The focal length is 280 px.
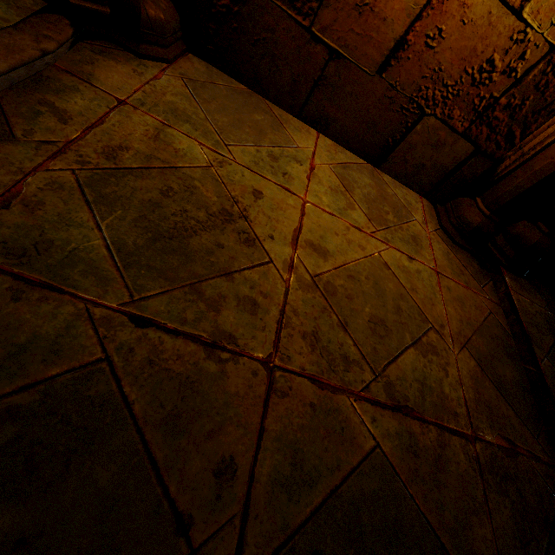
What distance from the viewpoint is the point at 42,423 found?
29.5 inches

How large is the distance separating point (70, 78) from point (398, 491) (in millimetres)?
2424

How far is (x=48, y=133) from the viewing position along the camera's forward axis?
1.20 meters

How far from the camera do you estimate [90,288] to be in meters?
0.97

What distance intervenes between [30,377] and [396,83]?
258 cm

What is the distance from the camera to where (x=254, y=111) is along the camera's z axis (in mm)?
2051

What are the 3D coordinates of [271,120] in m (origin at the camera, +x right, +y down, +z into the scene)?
(-0.04, -1.18, 2.09)

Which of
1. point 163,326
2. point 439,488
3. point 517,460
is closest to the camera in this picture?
point 163,326

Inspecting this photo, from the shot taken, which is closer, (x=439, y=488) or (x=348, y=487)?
(x=348, y=487)

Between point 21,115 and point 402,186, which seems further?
point 402,186

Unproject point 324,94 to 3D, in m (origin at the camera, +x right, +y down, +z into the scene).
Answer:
(0.36, -1.40, 2.12)

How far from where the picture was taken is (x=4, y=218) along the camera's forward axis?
3.14 ft

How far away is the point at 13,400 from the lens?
29.4 inches

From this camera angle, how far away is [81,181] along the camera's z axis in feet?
3.79

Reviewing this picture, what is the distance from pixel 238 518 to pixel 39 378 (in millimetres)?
710

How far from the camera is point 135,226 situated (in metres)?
1.16

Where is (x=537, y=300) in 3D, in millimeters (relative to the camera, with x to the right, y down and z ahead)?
(2216, 196, 2367)

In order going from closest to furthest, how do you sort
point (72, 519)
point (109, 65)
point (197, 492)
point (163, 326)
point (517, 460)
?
point (72, 519) → point (197, 492) → point (163, 326) → point (517, 460) → point (109, 65)

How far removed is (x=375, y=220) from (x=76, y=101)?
189 cm

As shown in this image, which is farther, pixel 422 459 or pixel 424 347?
pixel 424 347

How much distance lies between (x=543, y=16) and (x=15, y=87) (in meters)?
2.82

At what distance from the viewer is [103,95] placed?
1.45 meters

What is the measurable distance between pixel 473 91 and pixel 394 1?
0.80 m
